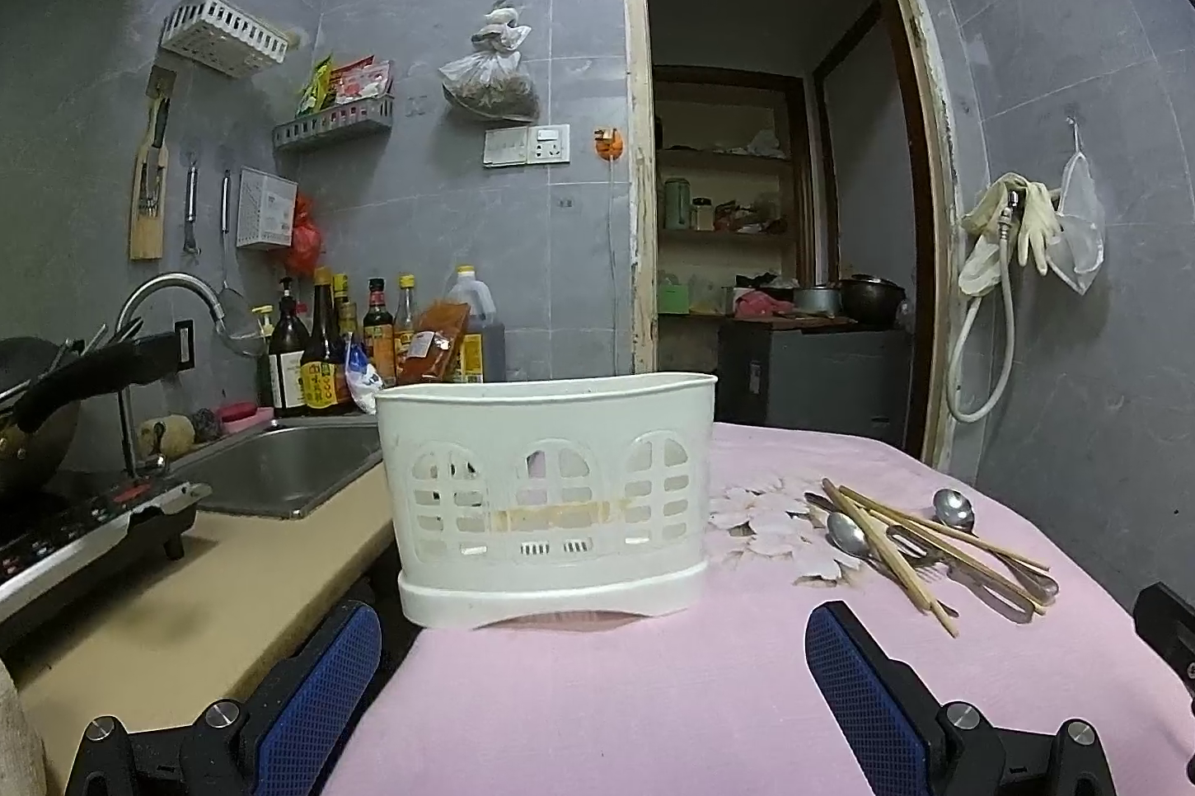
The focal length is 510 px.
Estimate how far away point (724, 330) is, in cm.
169.1
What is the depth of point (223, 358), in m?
0.739
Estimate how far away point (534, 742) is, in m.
0.179
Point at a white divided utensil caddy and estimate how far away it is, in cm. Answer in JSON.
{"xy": [536, 497], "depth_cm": 24.6}
